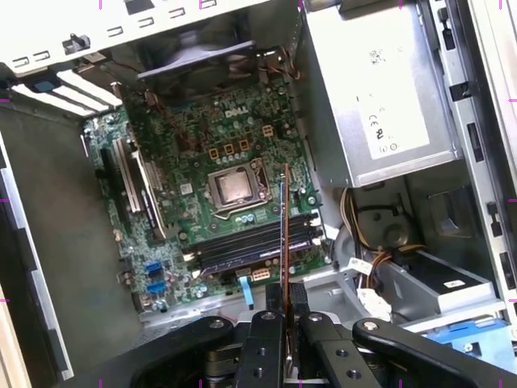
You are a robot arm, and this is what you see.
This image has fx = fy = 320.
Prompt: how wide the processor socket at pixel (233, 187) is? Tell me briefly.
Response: Around 0.068 meters across.

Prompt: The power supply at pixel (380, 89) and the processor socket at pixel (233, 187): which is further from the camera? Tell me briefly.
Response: the processor socket

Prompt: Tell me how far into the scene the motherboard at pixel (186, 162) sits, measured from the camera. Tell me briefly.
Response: About 0.376 meters.

